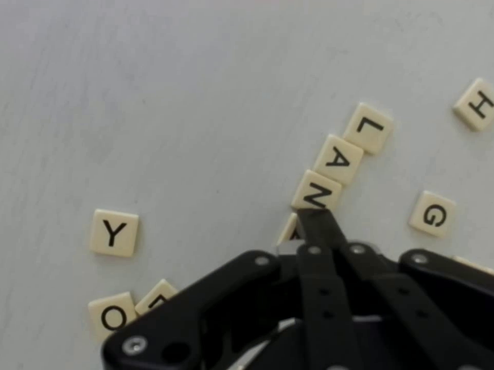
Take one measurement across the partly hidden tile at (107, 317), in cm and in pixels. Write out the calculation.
Physical size ≈ 1.9 cm
Opposite edges: (91, 322), (134, 311)
Size in the image = √((134 − 91)² + (322 − 311)²) = 44 px
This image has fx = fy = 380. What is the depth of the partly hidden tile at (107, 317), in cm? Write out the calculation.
Depth = focal length × physical size ÷ size in the image = 380 × 1.9 ÷ 44 = 16.4 cm
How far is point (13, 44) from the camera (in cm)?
15.3
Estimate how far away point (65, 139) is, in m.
0.16
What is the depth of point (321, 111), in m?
0.17
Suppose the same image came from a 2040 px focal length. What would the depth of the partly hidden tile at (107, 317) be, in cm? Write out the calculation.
Depth = focal length × physical size ÷ size in the image = 2040 × 1.9 ÷ 44 = 88.1 cm
